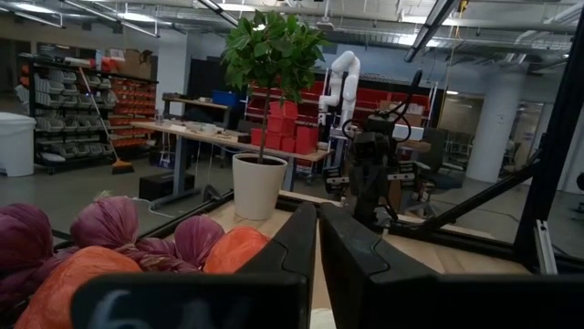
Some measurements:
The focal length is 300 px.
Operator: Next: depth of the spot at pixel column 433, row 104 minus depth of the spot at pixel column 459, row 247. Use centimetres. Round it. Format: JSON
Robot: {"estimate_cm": 431}
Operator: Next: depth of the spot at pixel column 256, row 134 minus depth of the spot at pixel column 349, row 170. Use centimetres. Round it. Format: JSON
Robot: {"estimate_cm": 195}
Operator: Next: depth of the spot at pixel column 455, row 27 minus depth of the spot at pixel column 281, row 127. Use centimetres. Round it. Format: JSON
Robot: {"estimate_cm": 231}
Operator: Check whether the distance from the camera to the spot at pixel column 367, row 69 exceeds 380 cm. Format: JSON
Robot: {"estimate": true}
